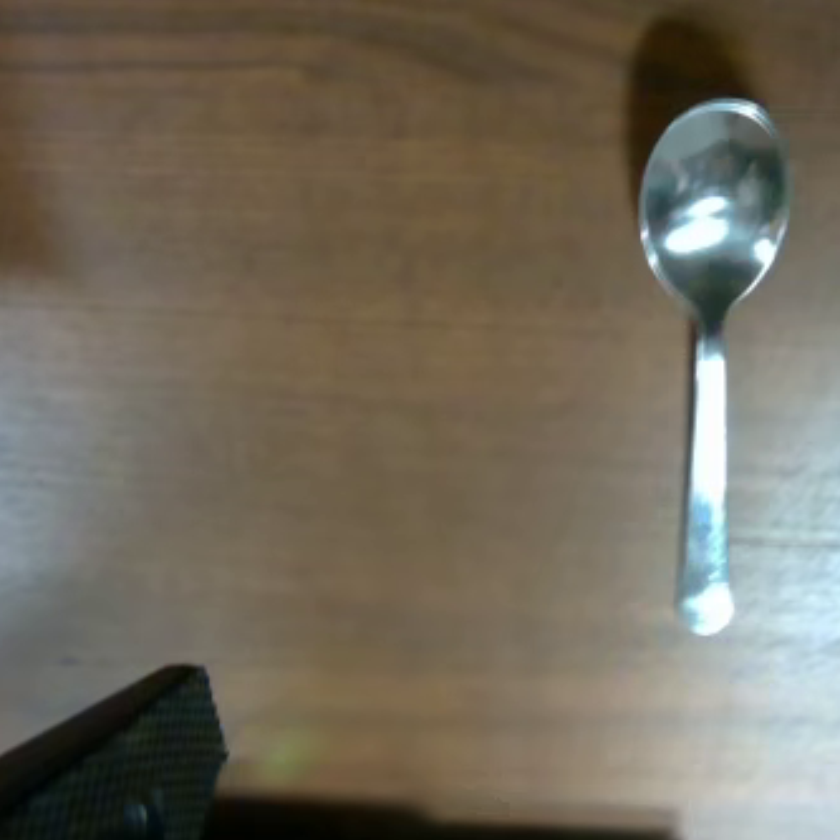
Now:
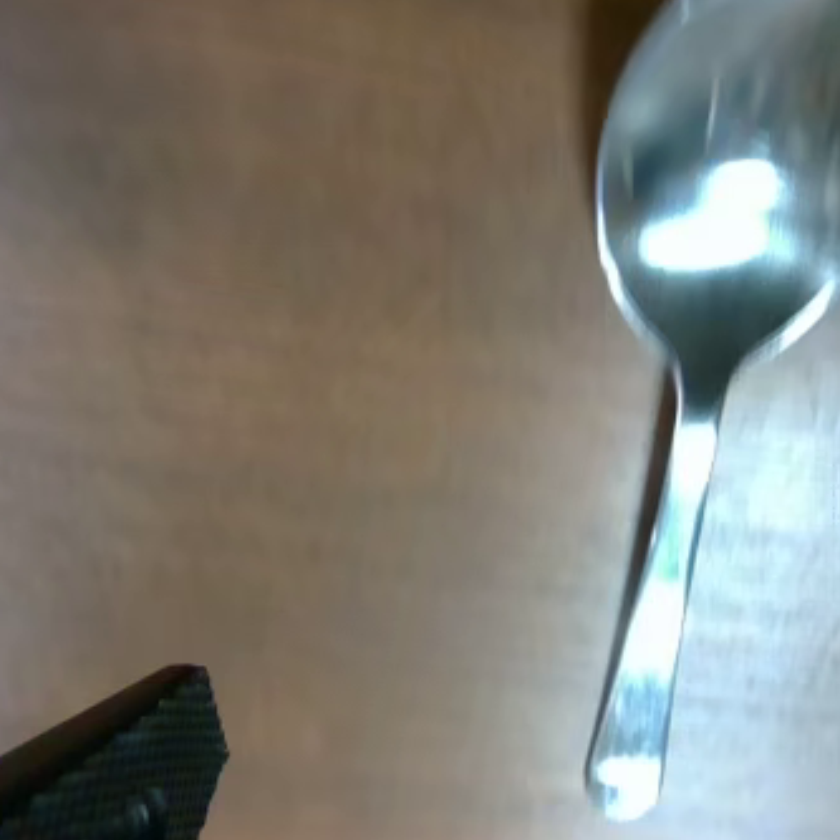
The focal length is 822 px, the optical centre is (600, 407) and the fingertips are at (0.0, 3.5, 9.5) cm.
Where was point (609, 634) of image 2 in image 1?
[680, 496]
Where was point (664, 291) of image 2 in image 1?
[683, 267]
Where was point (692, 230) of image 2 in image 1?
[690, 234]
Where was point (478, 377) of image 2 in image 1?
[591, 333]
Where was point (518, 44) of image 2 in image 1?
[595, 157]
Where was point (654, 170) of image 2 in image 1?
[667, 206]
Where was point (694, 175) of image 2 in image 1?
[685, 207]
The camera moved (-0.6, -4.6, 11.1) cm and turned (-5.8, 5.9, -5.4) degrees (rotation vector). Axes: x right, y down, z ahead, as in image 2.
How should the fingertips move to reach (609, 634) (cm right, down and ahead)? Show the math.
Match in image 1: (680, 496)
Lens distortion: small
Without the rotation = (680, 496) rotated by (5.8, -5.9, 5.4) degrees = (590, 415)
Shift in y = 415 − 634 = -219 px
Pixels from centre = 415 − 407 = 8 px
Depth = (focal length × move down − pixels from centre × move ahead) / shift = (822 × (-4.6) − 8 × 11.1) / (-219) = (-3781.2 − 88.8) / (-219) = -3870 / (-219) = 17.7 cm
Right of the camera = (x − centre x) × depth / focal length = (609 − 600) × 17.7 / 822 = 0.2 cm
Down from the camera = (y − centre y) × depth / focal length = (634 − 407) × 17.7 / 822 = 4.9 cm
From the fingertips = (right, down, depth) − fingertips = (0.2, 4.9, 17.7) − (0.0, 3.5, 9.5) = (0.2, 1.4, 8.2) cm
Would the fingertips close on that exact spot? no
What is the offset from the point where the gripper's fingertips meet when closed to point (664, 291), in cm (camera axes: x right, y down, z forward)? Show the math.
Match in image 1: (683, 267)
Lens distortion: small
Without the rotation = (683, 267) rotated by (5.8, -5.9, 5.4) degrees = (616, 185)
Shift in y = 185 − 291 = -106 px
Pixels from centre = 185 − 407 = -222 px
Depth = (focal length × move down − pixels from centre × move ahead) / shift = (822 × (-4.6) − (-222) × 11.1) / (-106) = (-3781.2 − (-2464.2)) / (-106) = -1317 / (-106) = 12.4 cm
Right of the camera = (x − centre x) × depth / focal length = (664 − 600) × 12.4 / 822 = 1.0 cm
Down from the camera = (y − centre y) × depth / focal length = (291 − 407) × 12.4 / 822 = -1.7 cm
From the fingertips = (right, down, depth) − fingertips = (1.0, -1.7, 12.4) − (0.0, 3.5, 9.5) = (1.0, -5.2, 2.9) cm
Would the fingertips close on that exact spot? no
